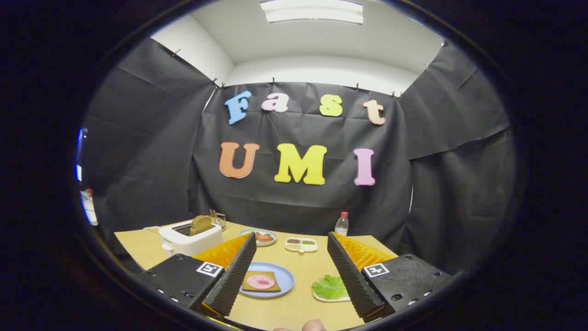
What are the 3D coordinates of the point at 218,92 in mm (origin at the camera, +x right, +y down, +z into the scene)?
(-795, -871, 1126)

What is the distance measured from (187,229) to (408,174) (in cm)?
133.4

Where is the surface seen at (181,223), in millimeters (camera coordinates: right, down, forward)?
(-380, 205, 328)

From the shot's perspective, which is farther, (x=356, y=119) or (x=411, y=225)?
(x=356, y=119)

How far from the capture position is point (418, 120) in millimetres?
796

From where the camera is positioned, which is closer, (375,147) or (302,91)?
(375,147)

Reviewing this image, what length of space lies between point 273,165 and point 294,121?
0.434 metres

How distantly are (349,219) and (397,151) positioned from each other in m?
0.701

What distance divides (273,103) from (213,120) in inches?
22.05

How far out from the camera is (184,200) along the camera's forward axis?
92.7 cm

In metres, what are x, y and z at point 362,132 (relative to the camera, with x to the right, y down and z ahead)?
(0.503, -0.325, 1.047)

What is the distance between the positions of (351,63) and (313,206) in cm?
198.7

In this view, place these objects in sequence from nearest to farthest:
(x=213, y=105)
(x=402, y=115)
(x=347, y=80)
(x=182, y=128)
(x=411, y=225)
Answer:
(x=411, y=225) < (x=182, y=128) < (x=402, y=115) < (x=213, y=105) < (x=347, y=80)

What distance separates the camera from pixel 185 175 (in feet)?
3.129

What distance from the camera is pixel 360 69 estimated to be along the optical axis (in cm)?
130.2

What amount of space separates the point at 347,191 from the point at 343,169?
0.603ft

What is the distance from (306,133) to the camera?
1.094m

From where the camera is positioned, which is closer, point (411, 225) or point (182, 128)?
point (411, 225)

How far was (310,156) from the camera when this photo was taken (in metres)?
1.069

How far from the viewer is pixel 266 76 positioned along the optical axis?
4.726 feet

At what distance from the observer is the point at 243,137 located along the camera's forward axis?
1119 millimetres

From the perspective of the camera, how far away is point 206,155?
1.045m

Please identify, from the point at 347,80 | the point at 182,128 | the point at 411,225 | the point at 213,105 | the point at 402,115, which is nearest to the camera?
the point at 411,225
